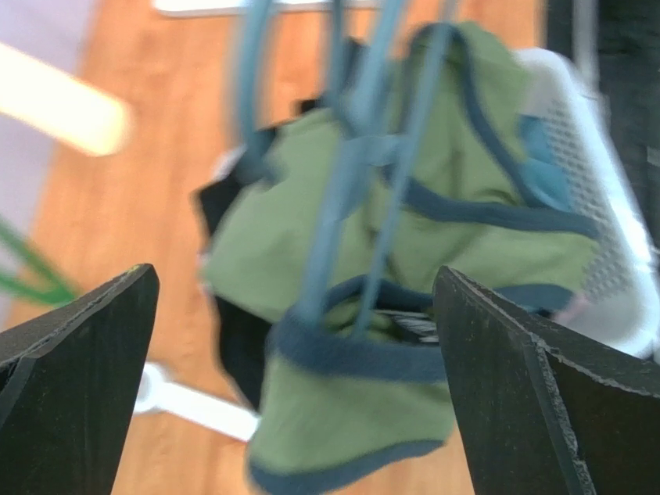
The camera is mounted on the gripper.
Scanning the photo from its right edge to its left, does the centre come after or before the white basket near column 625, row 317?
after
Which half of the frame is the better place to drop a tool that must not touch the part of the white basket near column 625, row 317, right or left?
left
